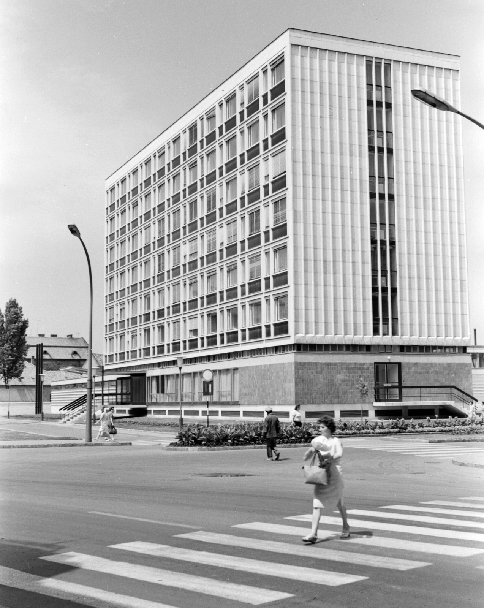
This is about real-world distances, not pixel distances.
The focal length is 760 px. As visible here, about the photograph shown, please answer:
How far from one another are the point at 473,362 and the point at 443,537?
58.9 metres

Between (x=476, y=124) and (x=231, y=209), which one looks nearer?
(x=476, y=124)

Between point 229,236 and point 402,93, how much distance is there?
15417 mm

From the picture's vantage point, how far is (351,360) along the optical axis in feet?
152

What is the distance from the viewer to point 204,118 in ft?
194

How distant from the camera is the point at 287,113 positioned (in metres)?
47.3

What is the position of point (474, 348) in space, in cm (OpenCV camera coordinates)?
(1915, 368, 6247)

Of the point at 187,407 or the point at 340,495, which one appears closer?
the point at 340,495

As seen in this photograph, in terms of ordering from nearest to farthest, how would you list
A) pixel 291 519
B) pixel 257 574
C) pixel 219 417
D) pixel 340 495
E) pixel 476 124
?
pixel 257 574 → pixel 340 495 → pixel 291 519 → pixel 476 124 → pixel 219 417

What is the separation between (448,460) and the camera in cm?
2216

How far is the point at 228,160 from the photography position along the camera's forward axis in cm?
5528

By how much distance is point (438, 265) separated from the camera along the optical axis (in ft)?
165

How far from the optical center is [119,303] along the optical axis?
76.0 meters

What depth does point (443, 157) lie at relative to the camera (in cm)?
5122

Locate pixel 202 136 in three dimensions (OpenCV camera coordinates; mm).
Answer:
(-3087, -13167, 59500)

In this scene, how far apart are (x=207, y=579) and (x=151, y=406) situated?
193 feet

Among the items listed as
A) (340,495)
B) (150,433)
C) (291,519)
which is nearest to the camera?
(340,495)

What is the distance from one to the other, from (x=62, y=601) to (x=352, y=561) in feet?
9.87

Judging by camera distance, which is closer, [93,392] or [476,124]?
[476,124]

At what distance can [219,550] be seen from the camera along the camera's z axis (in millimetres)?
8461

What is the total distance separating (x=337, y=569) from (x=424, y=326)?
43.1m

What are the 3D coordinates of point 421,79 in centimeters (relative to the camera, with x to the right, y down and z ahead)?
(1214, -1514, 5125)

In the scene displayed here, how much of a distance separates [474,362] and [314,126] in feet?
94.1
